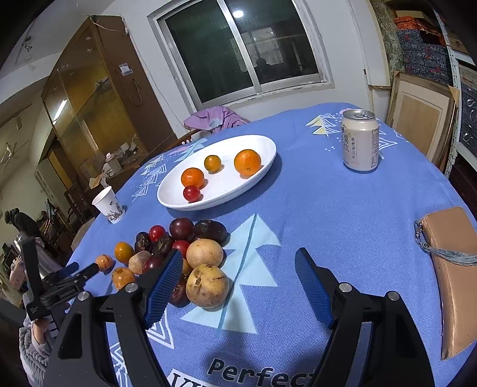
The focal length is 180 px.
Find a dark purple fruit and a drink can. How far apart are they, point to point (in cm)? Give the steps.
Dark purple fruit: pixel (181, 229), depth ≈ 24.7 cm
Drink can: pixel (360, 126), depth ≈ 20.2 cm
Difference in the image plane ≈ 28.9 cm
Depth difference = 24.7 − 20.2 = 4.5 cm
Straight-line distance = √(difference in the image plane² + depth difference²) = √(28.9² + 4.5²) = 29.2 cm
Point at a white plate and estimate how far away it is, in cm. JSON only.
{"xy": [171, 192], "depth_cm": 37.3}
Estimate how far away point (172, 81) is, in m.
1.184
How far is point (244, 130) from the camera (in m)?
0.552
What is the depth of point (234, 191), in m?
0.264
